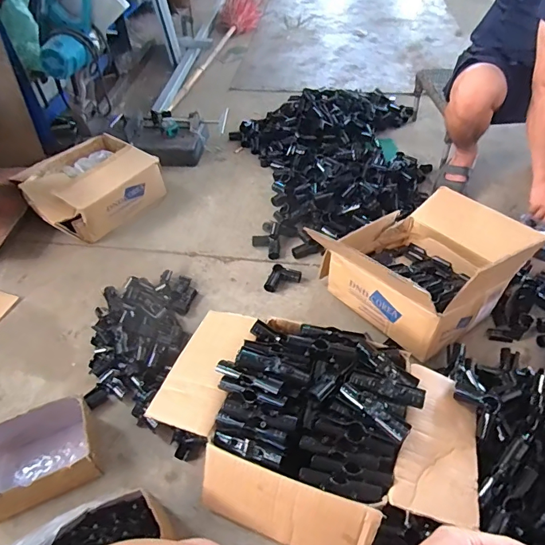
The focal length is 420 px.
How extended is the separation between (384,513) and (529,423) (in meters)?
0.338

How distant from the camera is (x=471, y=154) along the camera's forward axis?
1404mm

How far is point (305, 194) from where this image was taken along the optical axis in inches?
52.37

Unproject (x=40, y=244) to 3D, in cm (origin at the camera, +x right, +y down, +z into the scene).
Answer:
(-69.9, -8.5, 127.5)

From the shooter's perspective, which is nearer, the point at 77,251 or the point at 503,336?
the point at 503,336

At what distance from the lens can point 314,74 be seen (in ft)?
7.143

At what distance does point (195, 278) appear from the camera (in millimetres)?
1169

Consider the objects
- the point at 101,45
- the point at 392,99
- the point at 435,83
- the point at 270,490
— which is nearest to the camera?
the point at 270,490

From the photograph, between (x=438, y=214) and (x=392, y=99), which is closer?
(x=438, y=214)

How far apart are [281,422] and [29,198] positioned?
3.455 ft

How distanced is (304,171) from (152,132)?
62.1 centimetres

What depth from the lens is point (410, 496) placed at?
25.52 inches

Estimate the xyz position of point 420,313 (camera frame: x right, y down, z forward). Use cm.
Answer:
(31.5, 8.7, 87.2)

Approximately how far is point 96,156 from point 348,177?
802mm

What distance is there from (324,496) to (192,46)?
2408mm

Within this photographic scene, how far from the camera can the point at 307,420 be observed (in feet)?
2.373

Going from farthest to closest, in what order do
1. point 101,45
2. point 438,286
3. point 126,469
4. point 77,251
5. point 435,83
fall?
point 435,83 > point 101,45 > point 77,251 > point 438,286 > point 126,469

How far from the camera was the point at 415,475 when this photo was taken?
670mm

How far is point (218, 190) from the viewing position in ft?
4.765

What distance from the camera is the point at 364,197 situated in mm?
1222

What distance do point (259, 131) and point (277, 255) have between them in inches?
26.65

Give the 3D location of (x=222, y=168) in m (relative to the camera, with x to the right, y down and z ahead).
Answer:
(-0.185, -0.390, 1.563)
